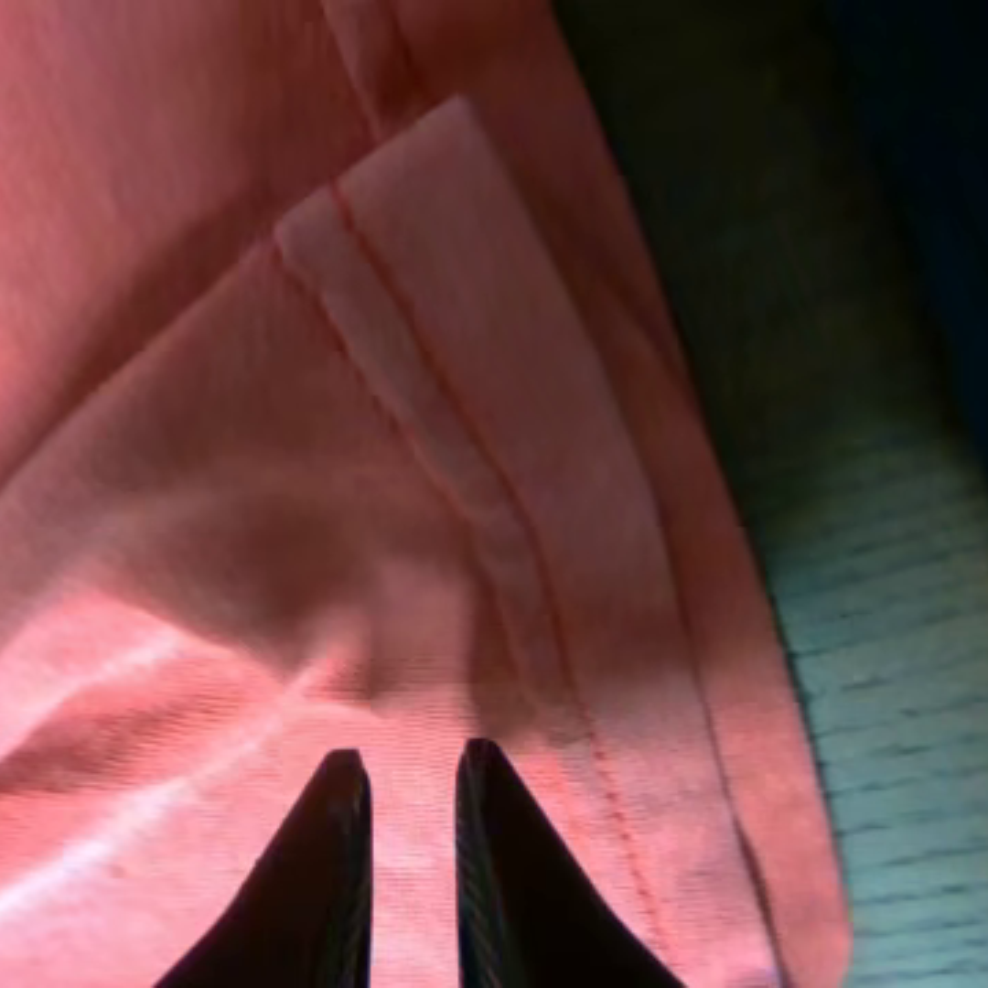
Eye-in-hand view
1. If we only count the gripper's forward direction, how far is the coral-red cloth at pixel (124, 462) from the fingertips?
0.7 inches
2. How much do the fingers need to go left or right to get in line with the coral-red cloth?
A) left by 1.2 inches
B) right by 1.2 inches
A
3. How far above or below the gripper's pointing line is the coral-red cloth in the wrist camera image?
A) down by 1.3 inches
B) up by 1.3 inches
B
